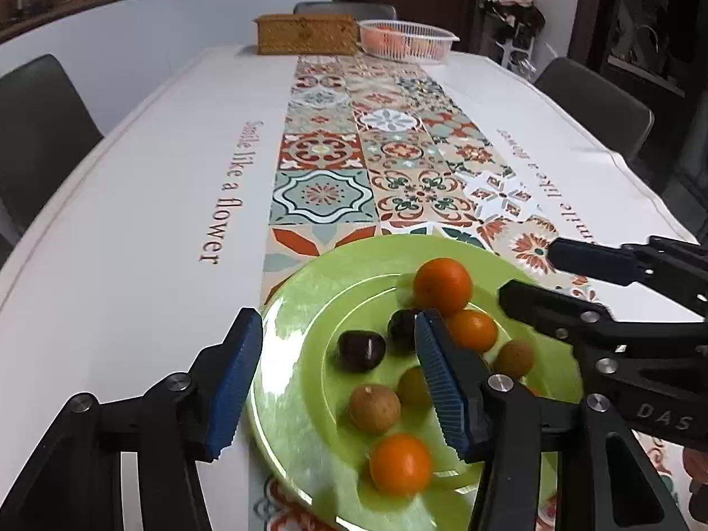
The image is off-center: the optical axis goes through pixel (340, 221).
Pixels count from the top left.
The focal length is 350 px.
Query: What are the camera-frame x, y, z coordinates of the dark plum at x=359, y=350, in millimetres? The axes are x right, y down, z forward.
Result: [12, 69, 188]
